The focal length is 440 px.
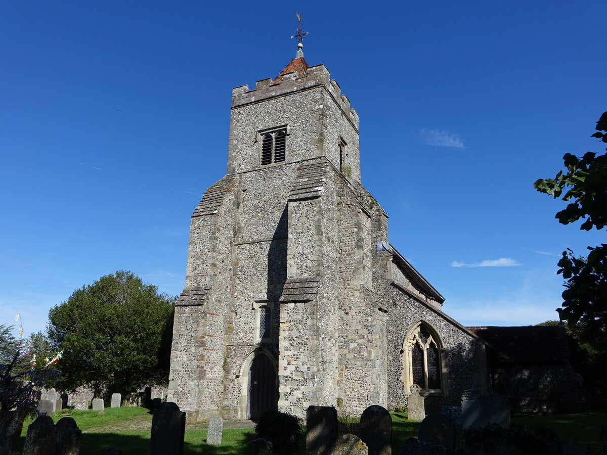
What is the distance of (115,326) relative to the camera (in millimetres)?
23547

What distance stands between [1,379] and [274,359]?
8.48 meters

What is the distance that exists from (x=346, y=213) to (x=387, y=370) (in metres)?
6.57

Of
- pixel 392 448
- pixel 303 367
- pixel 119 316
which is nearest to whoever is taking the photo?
pixel 392 448

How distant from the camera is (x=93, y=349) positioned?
23016 mm

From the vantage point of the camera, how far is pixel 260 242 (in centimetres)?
1786

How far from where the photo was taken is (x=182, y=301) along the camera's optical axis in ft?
52.5

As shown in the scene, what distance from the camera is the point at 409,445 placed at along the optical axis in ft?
16.4

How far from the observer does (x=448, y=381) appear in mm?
16578

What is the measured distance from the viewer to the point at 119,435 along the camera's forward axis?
42.3 feet

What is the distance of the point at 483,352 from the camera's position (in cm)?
1634

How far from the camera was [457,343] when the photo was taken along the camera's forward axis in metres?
16.9

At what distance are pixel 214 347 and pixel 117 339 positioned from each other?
964 centimetres

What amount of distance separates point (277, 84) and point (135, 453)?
16.4m

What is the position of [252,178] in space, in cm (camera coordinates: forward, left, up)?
(1950, 229, 220)

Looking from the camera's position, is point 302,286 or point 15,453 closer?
point 15,453

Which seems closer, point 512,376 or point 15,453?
point 15,453

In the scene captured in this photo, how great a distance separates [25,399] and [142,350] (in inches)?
431

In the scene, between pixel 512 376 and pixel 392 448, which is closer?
pixel 392 448

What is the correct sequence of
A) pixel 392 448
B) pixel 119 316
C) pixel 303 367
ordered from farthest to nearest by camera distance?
1. pixel 119 316
2. pixel 303 367
3. pixel 392 448

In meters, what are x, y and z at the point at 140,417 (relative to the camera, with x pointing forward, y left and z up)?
(17.34, 6.48, -7.57)

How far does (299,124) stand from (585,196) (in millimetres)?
14189

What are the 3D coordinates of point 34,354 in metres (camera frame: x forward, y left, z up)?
(19.12, 11.78, -5.57)
